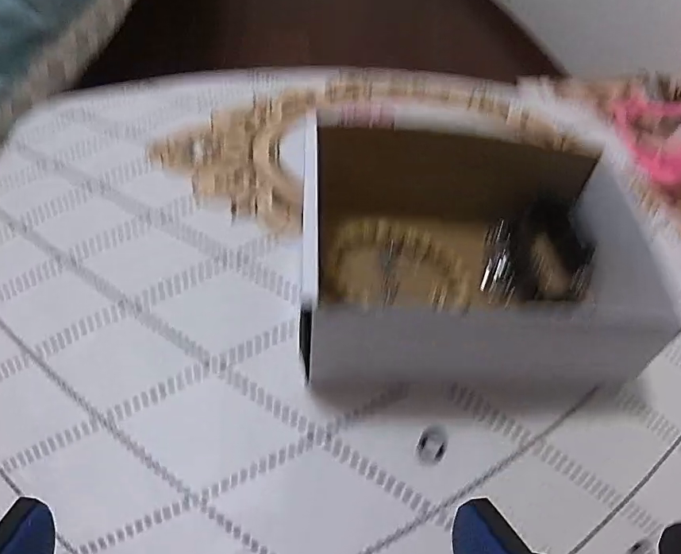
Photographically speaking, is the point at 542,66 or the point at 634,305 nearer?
the point at 634,305

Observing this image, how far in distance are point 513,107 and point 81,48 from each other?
1.694ft

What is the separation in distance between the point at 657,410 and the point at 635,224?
104mm

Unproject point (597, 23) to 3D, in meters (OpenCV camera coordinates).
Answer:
(0.700, -0.685, 1.033)

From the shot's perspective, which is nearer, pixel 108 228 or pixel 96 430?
pixel 96 430

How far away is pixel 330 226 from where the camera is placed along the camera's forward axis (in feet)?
0.93

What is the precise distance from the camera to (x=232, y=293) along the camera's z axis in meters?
0.26

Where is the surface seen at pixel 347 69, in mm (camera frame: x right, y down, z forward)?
(38, -575, 1271)

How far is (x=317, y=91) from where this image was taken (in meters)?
0.39

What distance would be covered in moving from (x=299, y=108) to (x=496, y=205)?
17.1 centimetres

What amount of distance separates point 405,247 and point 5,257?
0.837 feet

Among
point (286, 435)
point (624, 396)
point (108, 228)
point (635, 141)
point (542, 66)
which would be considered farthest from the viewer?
point (542, 66)

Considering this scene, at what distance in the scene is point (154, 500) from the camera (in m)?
0.19

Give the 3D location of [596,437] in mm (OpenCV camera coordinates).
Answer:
(138, 75, 220)

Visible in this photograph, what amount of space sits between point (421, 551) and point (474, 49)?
5.142 feet

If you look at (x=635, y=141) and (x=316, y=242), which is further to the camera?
(x=635, y=141)

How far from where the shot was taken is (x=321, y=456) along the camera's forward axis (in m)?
0.21

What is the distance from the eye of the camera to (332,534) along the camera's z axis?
185 mm

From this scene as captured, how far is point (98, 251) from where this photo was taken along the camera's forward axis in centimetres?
27.1

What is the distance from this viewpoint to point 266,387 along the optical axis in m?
0.23

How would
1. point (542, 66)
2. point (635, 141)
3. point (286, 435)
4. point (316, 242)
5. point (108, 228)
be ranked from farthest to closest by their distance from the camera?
point (542, 66), point (635, 141), point (108, 228), point (286, 435), point (316, 242)

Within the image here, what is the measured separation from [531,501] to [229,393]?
15.4 centimetres

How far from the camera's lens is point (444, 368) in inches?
8.45
